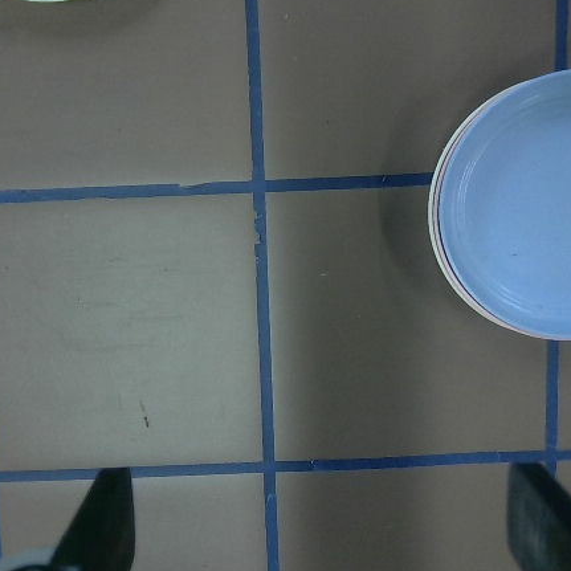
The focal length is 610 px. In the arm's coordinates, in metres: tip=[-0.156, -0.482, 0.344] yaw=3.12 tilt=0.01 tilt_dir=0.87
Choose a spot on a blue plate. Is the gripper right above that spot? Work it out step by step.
Blue plate: pixel (563, 192)
Going straight down, the gripper lands at: (287, 278)
Gap right in the picture ≈ 0.222 m
Gap up in the picture ≈ 0.068 m
Picture right, in the arm's axes = (cos(yaw), sin(yaw)) = (cos(3.12), sin(3.12)) = (-1.000, 0.022)
Picture up, in the arm's axes = (-sin(yaw), cos(yaw)) = (-0.022, -1.000)
Move = gap right × picture right + gap up × picture up = 0.222 × (-1.000, 0.022) + 0.068 × (-0.022, -1.000) = (-0.223, -0.063) m
Target = tip + move = (-0.156, -0.482) + (-0.223, -0.063) = (-0.379, -0.545) m
Distance to move = √((-0.223)² + (-0.063)²) = 0.232 m
Lined up (within 0.02 m)? 0.232 ≥ 0.02, so no
